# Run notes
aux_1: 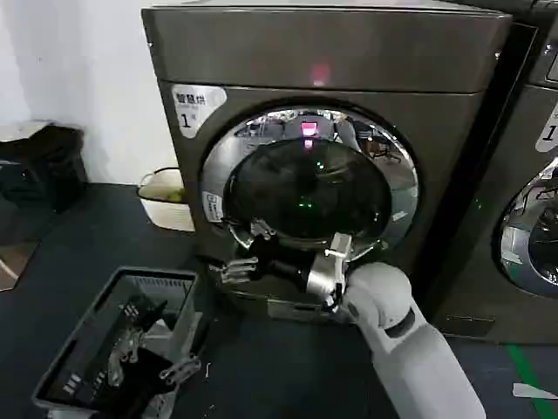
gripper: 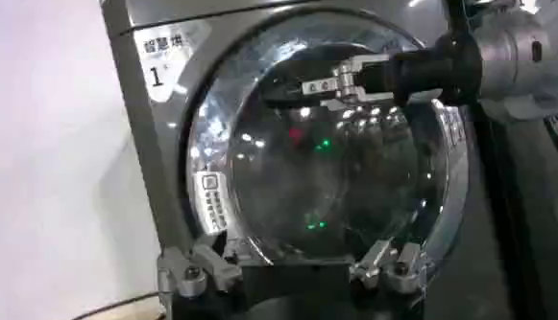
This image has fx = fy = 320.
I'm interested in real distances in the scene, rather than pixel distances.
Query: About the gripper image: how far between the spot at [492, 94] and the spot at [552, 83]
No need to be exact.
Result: Roughly 5 cm.
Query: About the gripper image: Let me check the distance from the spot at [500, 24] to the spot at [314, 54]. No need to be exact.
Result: Just about 21 cm.
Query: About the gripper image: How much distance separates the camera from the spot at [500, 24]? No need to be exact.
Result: I'd estimate 30 cm.
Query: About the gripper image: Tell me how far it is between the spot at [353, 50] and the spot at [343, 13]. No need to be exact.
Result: Best guess: 5 cm.
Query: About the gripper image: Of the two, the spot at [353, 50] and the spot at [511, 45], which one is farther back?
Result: My answer is the spot at [353, 50].
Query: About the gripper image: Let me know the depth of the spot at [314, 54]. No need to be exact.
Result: Somewhere near 43 cm.
